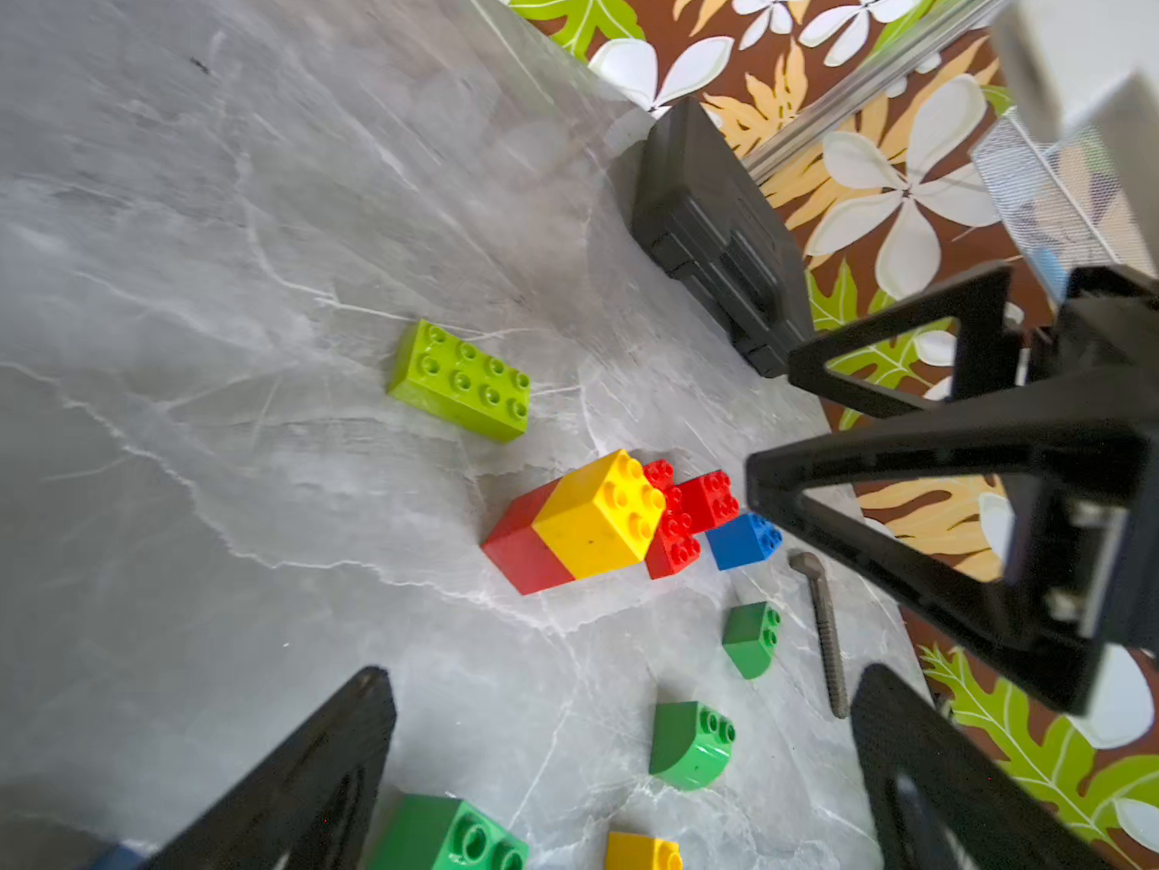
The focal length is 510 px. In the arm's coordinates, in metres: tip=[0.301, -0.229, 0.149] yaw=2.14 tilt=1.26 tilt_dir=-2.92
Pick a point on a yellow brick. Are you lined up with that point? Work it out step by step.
Yellow brick: pixel (597, 520)
Spot straight below the gripper: (323, 751)
Offset right in the picture: about 0.049 m
Offset up in the picture: about 0.069 m
Picture right, in the arm's axes = (cos(yaw), sin(yaw)) = (cos(2.14), sin(2.14)) = (-0.539, 0.842)
Picture up, in the arm's axes = (-sin(yaw), cos(yaw)) = (-0.842, -0.539)
Move = offset right * picture right + offset up * picture up = 0.049 * (-0.539, 0.842) + 0.069 * (-0.842, -0.539) = (-0.085, 0.004) m
Target = tip + move = (0.301, -0.229) + (-0.085, 0.004) = (0.216, -0.225) m
Length of the move = sqrt((-0.085)^2 + 0.004^2) = 0.085 m
Lined up (within 0.02 m)? 0.085 >= 0.02, so no
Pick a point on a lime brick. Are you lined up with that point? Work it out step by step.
Lime brick: pixel (449, 380)
Spot straight below the gripper: (323, 751)
Offset right in the picture: about 0.001 m
Offset up in the picture: about 0.133 m
Picture right, in the arm's axes = (cos(yaw), sin(yaw)) = (cos(2.14), sin(2.14)) = (-0.539, 0.842)
Picture up, in the arm's axes = (-sin(yaw), cos(yaw)) = (-0.842, -0.539)
Move = offset right * picture right + offset up * picture up = 0.001 * (-0.539, 0.842) + 0.133 * (-0.842, -0.539) = (-0.113, -0.071) m
Target = tip + move = (0.301, -0.229) + (-0.113, -0.071) = (0.188, -0.300) m
Length of the move = sqrt((-0.113)^2 + (-0.071)^2) = 0.133 m
Lined up (within 0.02 m)? 0.133 >= 0.02, so no
